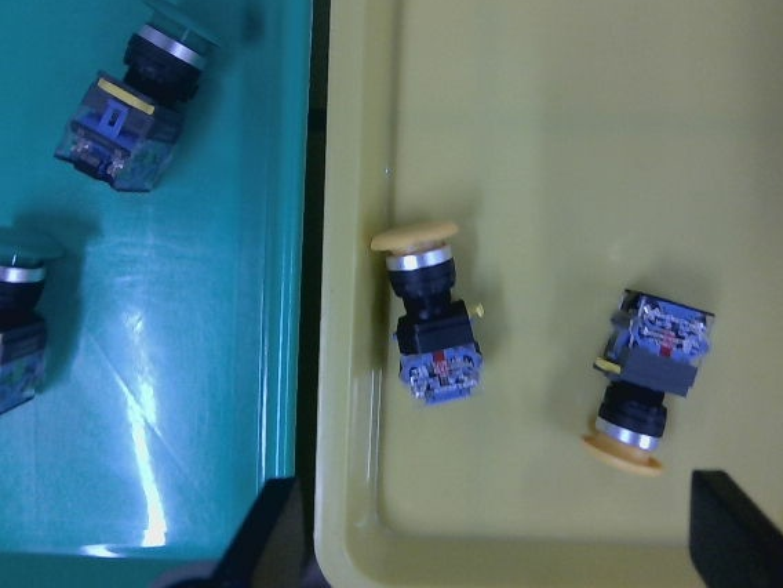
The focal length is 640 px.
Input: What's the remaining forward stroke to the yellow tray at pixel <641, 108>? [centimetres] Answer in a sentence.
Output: The forward distance from the fingertips along the gripper's pointing direction to the yellow tray at pixel <641, 108> is 14.8 centimetres.
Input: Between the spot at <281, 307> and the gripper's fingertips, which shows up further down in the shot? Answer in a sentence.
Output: The gripper's fingertips are further down in the shot.
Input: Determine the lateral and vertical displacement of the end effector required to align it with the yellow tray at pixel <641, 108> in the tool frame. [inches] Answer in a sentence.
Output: The alignment correction needed for the yellow tray at pixel <641, 108> in gripper coordinates is 3.1 inches right and 4.3 inches up.
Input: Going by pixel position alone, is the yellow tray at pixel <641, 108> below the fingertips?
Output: No.
